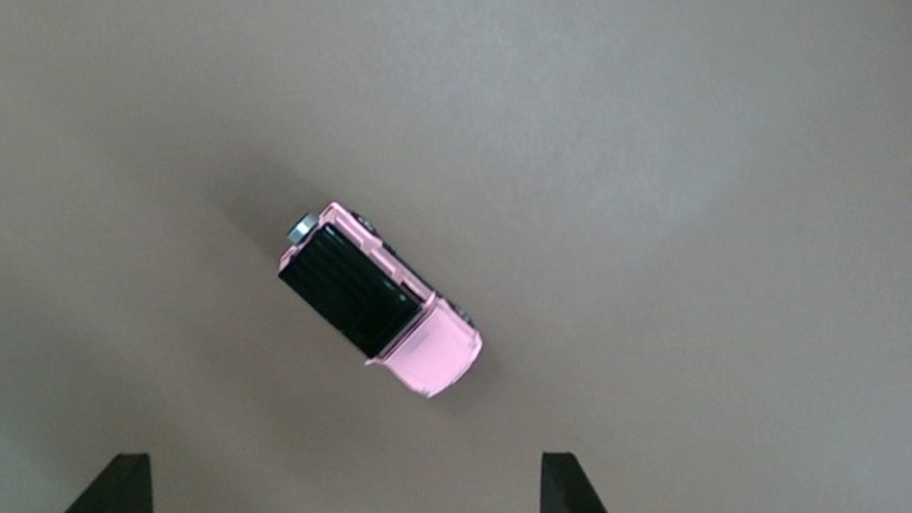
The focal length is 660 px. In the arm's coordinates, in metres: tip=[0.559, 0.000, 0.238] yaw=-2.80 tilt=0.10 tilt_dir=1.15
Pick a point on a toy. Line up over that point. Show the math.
Toy: at (381, 298)
Where the gripper would land: (396, 270)
Offset right in the image ≈ -0.008 m
Offset up in the image ≈ -0.013 m
Image right, in the arm's axes = (cos(yaw), sin(yaw)) = (cos(-2.80), sin(-2.80)) = (-0.942, -0.335)
Image up, in the arm's axes = (-sin(yaw), cos(yaw)) = (0.335, -0.942)
Move = offset right × image right + offset up × image up = -0.008 × (-0.942, -0.335) + (-0.013) × (0.335, -0.942) = (0.003, 0.015) m
Goal = tip + move = (0.559, 0.000) + (0.003, 0.015) = (0.562, 0.015) m
Distance to move = √(0.003² + 0.015²) = 0.015 m
Lined up to begin with (within 0.02 m)? 0.015 < 0.02, so yes
